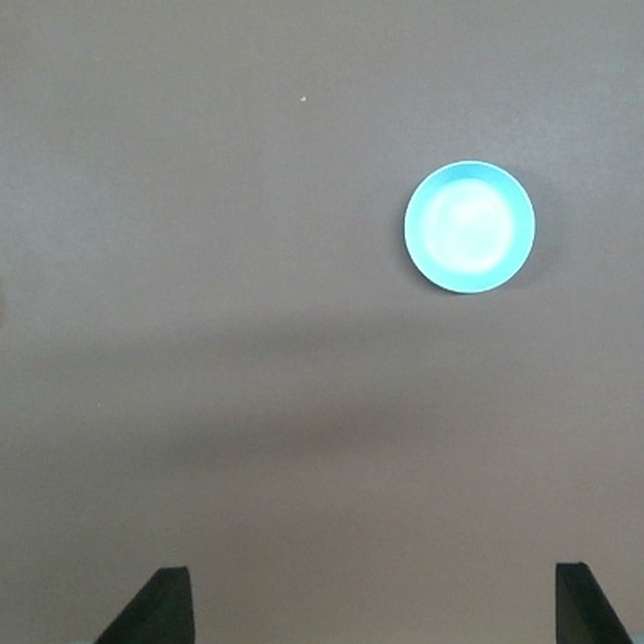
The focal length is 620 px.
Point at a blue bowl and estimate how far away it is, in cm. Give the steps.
Pixel: (471, 225)
Endpoints: (422, 274), (515, 180)
Size in the image = sqrt((515 - 422)^2 + (274 - 180)^2) = 132 px
Actual size ≈ 12.5 cm
Distance = focal length * actual size / size in the image = 620 * 12.5 / 132 = 58.7 cm
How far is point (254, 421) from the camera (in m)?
0.658
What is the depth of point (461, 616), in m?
0.695
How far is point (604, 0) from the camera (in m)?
0.560
